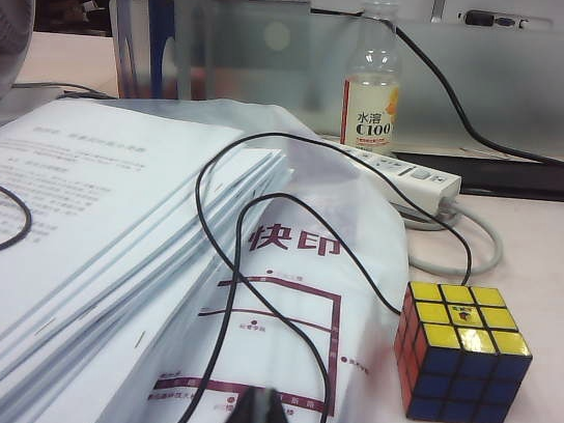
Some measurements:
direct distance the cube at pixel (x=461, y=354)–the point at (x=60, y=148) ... 341 millimeters
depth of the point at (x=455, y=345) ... 246 millimeters
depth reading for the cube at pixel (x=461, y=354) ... 245 millimeters
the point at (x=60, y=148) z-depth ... 399 millimeters
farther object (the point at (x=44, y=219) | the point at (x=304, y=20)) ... The point at (x=304, y=20)
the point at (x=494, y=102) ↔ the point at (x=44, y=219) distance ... 572 millimeters
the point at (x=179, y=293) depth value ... 265 millimeters
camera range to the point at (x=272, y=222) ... 394 millimeters
